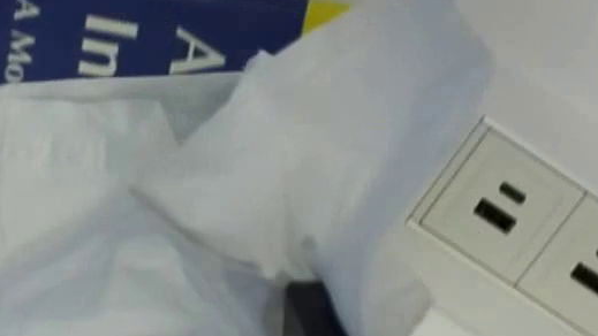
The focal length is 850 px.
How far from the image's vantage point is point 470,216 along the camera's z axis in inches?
11.47

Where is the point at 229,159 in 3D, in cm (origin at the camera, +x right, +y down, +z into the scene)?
(-1.4, -0.2, 17.4)

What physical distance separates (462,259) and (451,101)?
13.9cm

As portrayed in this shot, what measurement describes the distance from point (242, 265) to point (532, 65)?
15.4 cm

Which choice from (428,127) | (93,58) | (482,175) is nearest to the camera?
(428,127)

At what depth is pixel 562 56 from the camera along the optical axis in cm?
29.2

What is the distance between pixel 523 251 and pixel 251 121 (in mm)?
149

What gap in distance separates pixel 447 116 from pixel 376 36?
2.4 cm

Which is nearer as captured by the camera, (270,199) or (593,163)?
(270,199)

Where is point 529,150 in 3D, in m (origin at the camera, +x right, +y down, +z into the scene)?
(0.074, -0.005, 0.292)

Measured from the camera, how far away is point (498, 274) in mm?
293

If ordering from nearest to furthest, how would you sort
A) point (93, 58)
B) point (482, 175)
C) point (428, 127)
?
point (428, 127), point (93, 58), point (482, 175)

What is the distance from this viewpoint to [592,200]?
0.964 feet

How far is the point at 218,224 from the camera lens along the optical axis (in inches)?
6.82

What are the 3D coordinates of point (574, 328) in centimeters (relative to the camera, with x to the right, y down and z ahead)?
(9.1, 5.4, 29.6)

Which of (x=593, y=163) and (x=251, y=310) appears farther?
(x=593, y=163)

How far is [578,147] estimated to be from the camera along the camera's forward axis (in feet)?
0.964

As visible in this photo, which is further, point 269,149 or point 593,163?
point 593,163

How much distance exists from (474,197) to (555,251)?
1.28 inches

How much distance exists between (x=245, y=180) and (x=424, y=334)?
0.143 m

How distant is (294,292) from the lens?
0.532ft

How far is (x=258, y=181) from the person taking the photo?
172 millimetres

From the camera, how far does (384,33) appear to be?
0.567ft
